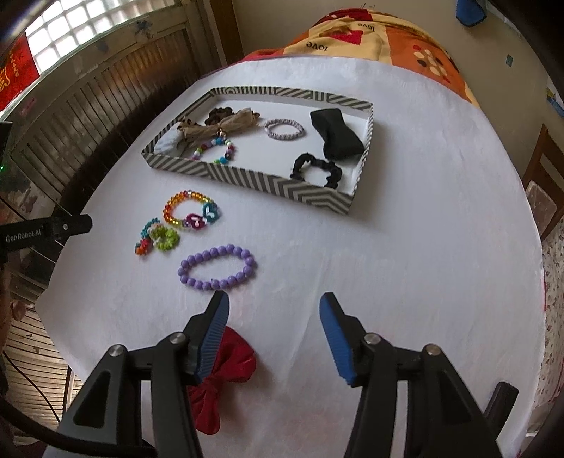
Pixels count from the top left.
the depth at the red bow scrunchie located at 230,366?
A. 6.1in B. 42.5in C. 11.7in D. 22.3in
A.

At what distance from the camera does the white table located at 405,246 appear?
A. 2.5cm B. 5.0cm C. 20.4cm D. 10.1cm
C.

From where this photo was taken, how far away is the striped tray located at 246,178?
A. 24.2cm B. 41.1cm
A.

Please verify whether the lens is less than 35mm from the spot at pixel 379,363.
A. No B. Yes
A.

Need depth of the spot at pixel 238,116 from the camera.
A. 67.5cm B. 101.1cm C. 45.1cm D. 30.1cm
D.

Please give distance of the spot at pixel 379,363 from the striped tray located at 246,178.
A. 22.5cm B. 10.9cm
A.

